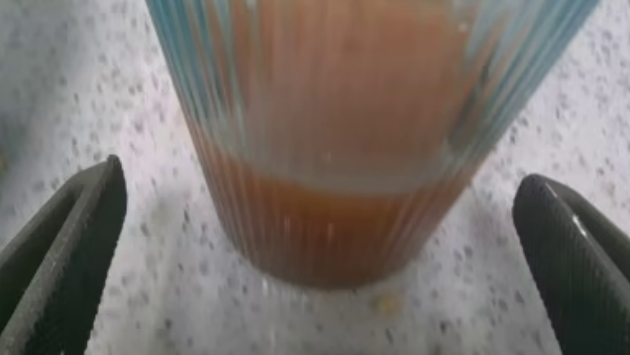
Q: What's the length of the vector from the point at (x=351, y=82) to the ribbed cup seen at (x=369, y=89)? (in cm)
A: Around 0.3 cm
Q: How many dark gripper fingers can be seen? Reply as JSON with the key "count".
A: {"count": 2}
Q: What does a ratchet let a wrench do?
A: Turn a fastener without being taken off and reset
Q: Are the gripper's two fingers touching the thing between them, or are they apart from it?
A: They are apart from it, with a gap on both sides.
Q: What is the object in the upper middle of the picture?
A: It is a ribbed, see-through cup with a bluish tint near the top.
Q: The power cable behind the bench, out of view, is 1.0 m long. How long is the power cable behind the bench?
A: 1.0 m
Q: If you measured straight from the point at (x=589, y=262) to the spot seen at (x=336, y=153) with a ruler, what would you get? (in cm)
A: Around 5.1 cm
